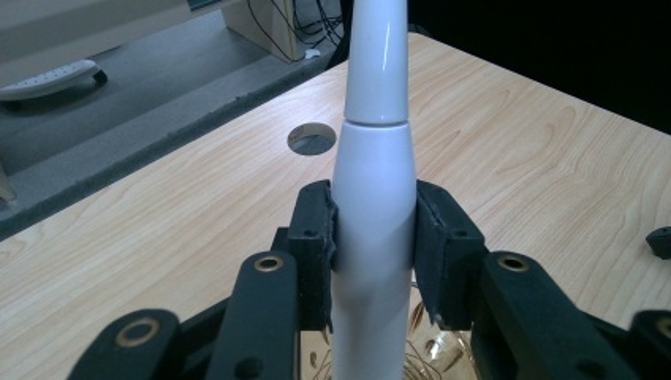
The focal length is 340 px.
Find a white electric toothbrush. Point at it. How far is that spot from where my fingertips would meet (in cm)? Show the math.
Where the fingertips would meet: pixel (365, 212), depth ≈ 11.4 cm
White electric toothbrush: pixel (374, 174), depth ≈ 8.8 cm
Forward = object depth - fingertip depth = 8.8 - 11.4 = -2.6 cm
Right of the fingertips ≈ 0.0 cm
Down from the fingertips ≈ -1.1 cm
Total distance = √(forward² + right² + down²) = √((-2.6)² + 0.0² + (-1.1)²) = 2.8 cm
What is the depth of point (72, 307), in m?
0.245
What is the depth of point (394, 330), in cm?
10.5
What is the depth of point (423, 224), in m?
0.090
